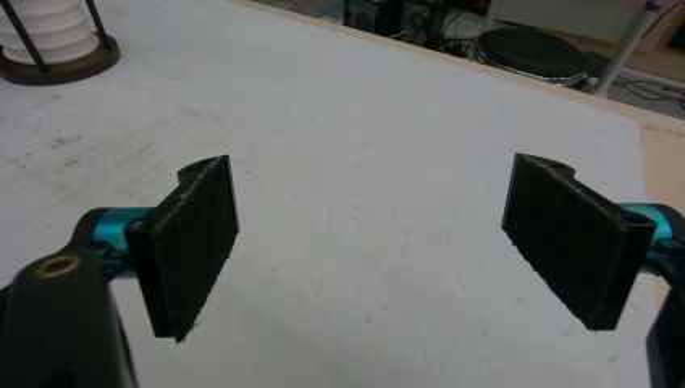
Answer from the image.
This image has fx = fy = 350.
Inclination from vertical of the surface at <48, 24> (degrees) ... 3 deg
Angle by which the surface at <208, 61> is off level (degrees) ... 0 deg
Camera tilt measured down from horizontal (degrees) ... 45 deg
